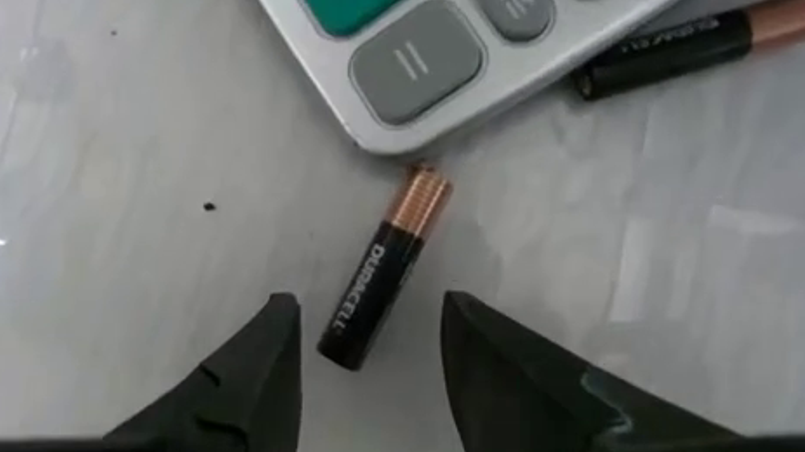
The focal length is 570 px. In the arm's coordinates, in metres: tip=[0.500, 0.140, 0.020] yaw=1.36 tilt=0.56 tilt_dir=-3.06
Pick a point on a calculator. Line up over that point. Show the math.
Calculator: pixel (465, 7)
Where the gripper would land: (381, 330)
Offset right in the image ≈ 0.018 m
Offset up in the image ≈ 0.061 m
Image right, in the arm's axes = (cos(yaw), sin(yaw)) = (cos(1.36), sin(1.36)) = (0.209, 0.978)
Image up, in the arm's axes = (-sin(yaw), cos(yaw)) = (-0.978, 0.209)
Move = offset right × image right + offset up × image up = 0.018 × (0.209, 0.978) + 0.061 × (-0.978, 0.209) = (-0.056, 0.030) m
Target = tip + move = (0.500, 0.140) + (-0.056, 0.030) = (0.444, 0.170) m
Distance to move = √((-0.056)² + 0.030²) = 0.064 m
Lined up already (within 0.02 m)? 0.064 ≥ 0.02, so no
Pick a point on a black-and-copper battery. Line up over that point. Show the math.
Black-and-copper battery: pixel (378, 270)
Where the gripper would land: (381, 330)
Offset right in the image ≈ -0.001 m
Offset up in the image ≈ 0.012 m
Image right, in the arm's axes = (cos(yaw), sin(yaw)) = (cos(1.36), sin(1.36)) = (0.209, 0.978)
Image up, in the arm's axes = (-sin(yaw), cos(yaw)) = (-0.978, 0.209)
Move = offset right × image right + offset up × image up = -0.001 × (0.209, 0.978) + 0.012 × (-0.978, 0.209) = (-0.012, 0.002) m
Target = tip + move = (0.500, 0.140) + (-0.012, 0.002) = (0.488, 0.142) m
Distance to move = √((-0.012)² + 0.002²) = 0.012 m
Lined up already (within 0.02 m)? 0.012 < 0.02, so yes
